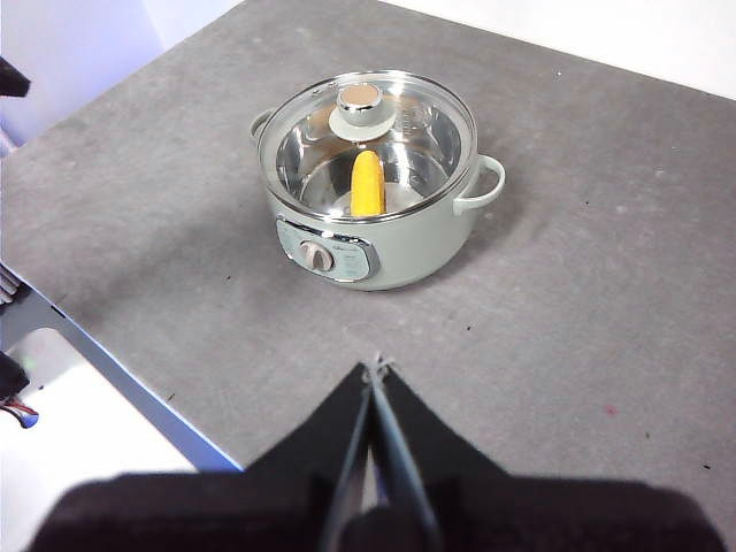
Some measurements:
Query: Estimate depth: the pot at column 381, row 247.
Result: 20.4 inches
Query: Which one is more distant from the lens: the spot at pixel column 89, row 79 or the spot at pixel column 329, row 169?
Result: The spot at pixel column 89, row 79
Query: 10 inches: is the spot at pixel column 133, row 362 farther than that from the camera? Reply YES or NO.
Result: YES
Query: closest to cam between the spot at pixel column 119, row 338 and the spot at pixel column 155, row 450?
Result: The spot at pixel column 155, row 450
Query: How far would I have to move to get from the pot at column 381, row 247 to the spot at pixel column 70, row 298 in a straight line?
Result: 15.9 inches
